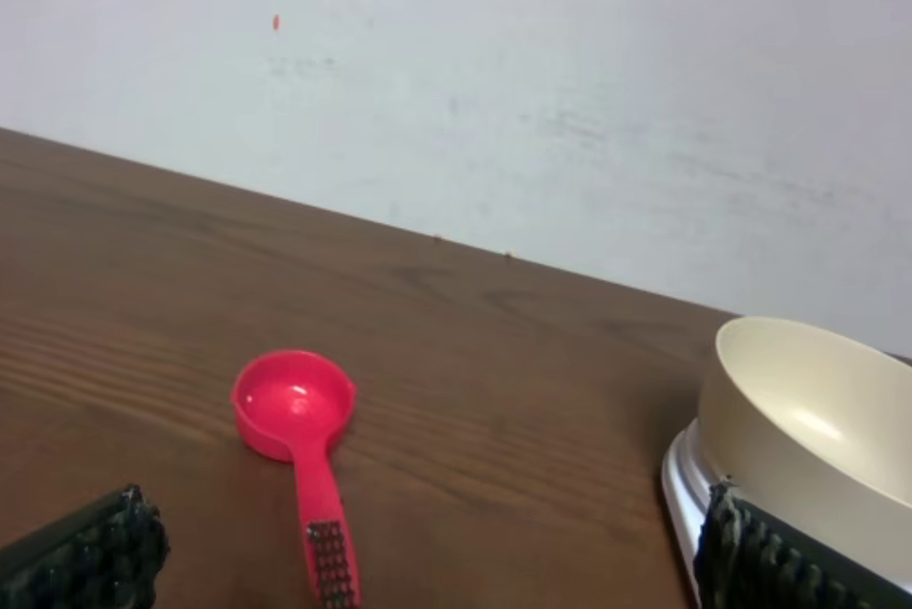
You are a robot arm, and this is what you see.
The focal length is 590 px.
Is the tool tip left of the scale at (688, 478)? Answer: yep
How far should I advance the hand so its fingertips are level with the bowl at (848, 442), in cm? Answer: The forward offset of the bowl at (848, 442) from the gripper's fingertips along the tool axis is 22.9 centimeters.
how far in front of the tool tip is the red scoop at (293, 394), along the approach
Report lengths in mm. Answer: Counting only the direction the gripper points, the red scoop at (293, 394) is ahead of the jaw tips by 217 millimeters.
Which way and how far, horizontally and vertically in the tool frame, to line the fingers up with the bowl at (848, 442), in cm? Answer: In the end effector's frame, pointing the fingers straight at the bowl at (848, 442) calls for a shift of 26.4 centimeters right and 15.9 centimeters down.
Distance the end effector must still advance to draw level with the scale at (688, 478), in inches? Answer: The along-axis distance from the fingertips to the scale at (688, 478) works out to 7.5 inches.
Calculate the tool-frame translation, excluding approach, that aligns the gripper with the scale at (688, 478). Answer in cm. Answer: The alignment correction needed for the scale at (688, 478) in the tool frame is 14.6 centimeters right and 15.5 centimeters down.
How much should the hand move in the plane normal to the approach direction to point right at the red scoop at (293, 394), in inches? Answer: The sideways and vertical offset from the gripper's axis to the red scoop at (293, 394) is 3.3 inches left and 4.5 inches down.
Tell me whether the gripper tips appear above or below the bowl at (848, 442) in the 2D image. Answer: The gripper tips appear below the bowl at (848, 442) in the 2D image.
